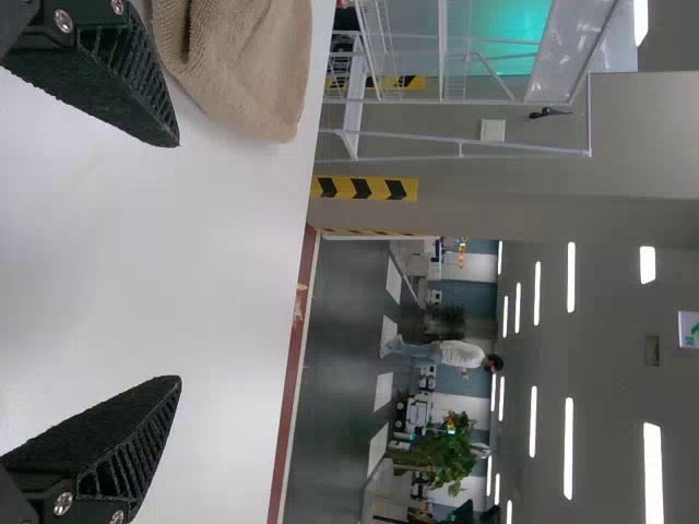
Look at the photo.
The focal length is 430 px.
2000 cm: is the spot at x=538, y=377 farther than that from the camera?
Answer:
No
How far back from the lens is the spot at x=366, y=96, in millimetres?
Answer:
Depth: 2448 mm.
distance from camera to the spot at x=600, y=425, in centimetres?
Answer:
The spot at x=600, y=425 sits about 463.1 cm away.
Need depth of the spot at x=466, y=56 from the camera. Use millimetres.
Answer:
Around 2194 mm.
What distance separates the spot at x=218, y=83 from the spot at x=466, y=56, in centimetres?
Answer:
About 217.2 cm, straight-line.
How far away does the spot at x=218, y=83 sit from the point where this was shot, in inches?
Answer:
Looks like 13.5 in.
